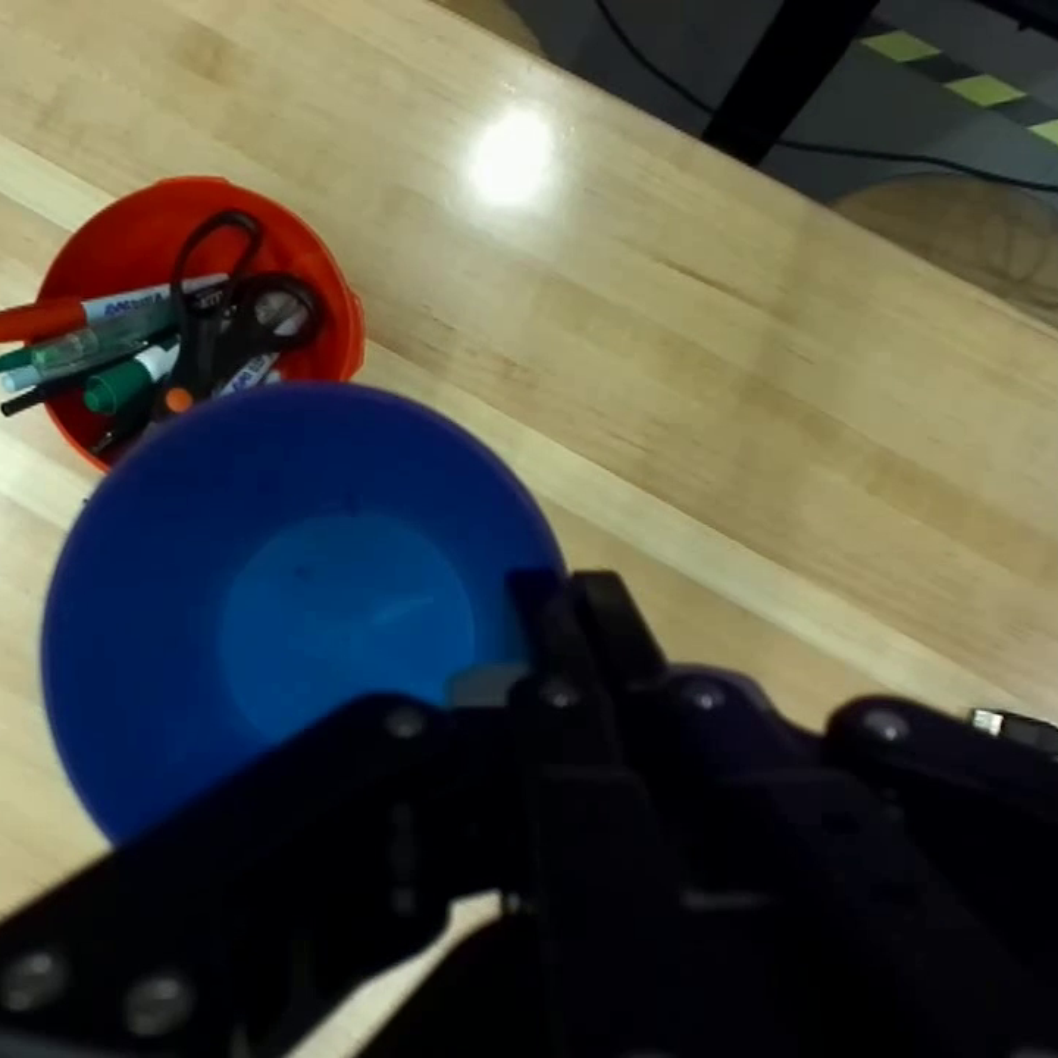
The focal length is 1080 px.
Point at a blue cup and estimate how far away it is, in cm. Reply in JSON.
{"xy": [200, 573], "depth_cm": 19.1}
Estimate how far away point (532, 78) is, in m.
0.558
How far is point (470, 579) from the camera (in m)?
0.196
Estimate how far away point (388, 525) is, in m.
0.199
